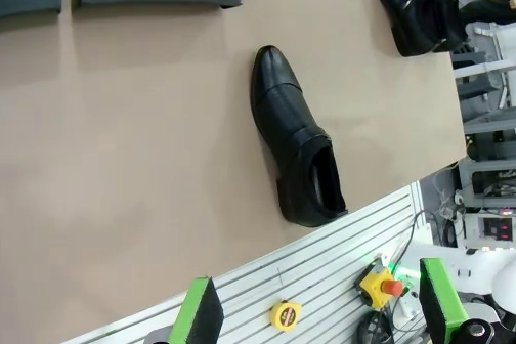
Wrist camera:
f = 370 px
If I'm looking through this camera, how far away is the shoe at x=310, y=201, in centimeters?
=> About 49.8 centimeters.
Actual length of the shoe at x=310, y=201, please. I need it in centimeters.
=> About 27.0 centimeters.
